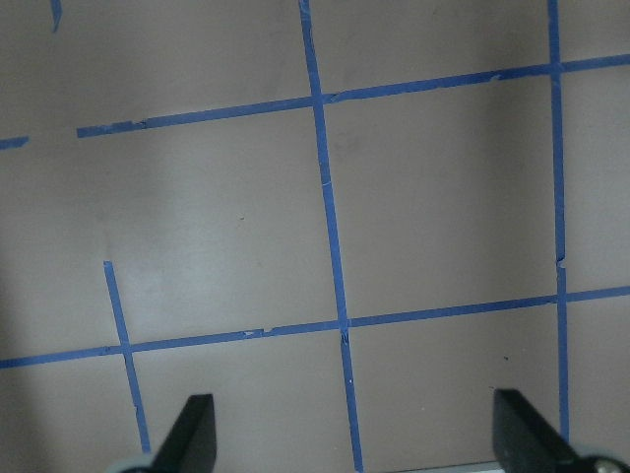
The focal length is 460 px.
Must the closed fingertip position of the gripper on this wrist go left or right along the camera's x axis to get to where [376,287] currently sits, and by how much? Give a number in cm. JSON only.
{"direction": "right", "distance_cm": 5.3}

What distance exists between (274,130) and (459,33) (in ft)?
0.673

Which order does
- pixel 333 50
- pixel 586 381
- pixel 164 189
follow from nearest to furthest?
1. pixel 333 50
2. pixel 164 189
3. pixel 586 381

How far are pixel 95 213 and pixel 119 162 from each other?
0.062 meters

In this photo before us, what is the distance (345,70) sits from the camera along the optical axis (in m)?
0.455

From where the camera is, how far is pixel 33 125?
1.543 feet

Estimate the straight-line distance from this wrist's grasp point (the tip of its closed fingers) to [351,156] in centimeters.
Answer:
34.2

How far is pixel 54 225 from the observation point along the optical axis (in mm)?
490

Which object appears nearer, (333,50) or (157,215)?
(333,50)

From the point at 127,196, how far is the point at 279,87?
196 millimetres

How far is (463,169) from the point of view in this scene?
47.2 centimetres

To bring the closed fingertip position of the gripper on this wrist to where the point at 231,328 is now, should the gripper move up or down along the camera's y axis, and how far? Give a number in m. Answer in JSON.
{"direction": "down", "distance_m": 0.045}

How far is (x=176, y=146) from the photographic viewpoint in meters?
0.472

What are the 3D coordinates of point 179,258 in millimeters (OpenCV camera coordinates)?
(-149, 24, 495)

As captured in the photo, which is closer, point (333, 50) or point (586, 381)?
point (333, 50)

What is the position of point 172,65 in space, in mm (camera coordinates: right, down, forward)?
(-144, -171, 457)

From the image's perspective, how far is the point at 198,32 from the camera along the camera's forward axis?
1.478 feet

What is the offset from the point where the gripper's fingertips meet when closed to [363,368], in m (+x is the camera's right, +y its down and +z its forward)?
(0.041, 0.091, 0.357)

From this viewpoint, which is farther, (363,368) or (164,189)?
(363,368)

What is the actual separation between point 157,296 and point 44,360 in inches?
6.16

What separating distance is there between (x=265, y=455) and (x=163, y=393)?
0.459 ft

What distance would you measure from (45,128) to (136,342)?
0.247 m

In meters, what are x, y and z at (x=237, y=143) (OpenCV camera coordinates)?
(-0.082, -0.096, 0.471)

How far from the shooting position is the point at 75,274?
1.642 feet

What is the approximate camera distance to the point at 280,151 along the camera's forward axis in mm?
472

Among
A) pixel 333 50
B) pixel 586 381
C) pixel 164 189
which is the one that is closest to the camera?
pixel 333 50

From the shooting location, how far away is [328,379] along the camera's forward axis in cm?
52.0
